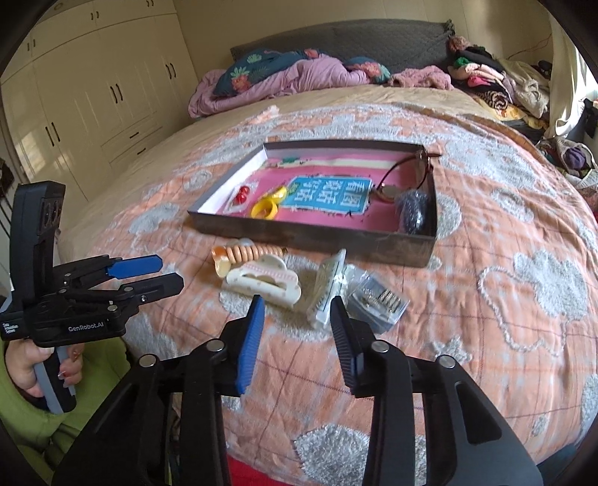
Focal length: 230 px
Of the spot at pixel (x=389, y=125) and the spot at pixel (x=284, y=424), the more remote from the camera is the spot at pixel (x=389, y=125).
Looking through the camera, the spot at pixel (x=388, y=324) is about 158 millimetres away.
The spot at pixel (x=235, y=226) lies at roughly 263 millimetres from the camera.
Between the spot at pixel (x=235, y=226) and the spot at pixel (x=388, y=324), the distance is 195 millimetres.
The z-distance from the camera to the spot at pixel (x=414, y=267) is 202 millimetres.
